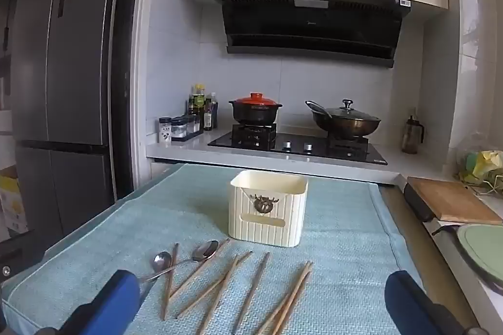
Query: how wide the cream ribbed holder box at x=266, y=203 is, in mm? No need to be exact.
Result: 160 mm
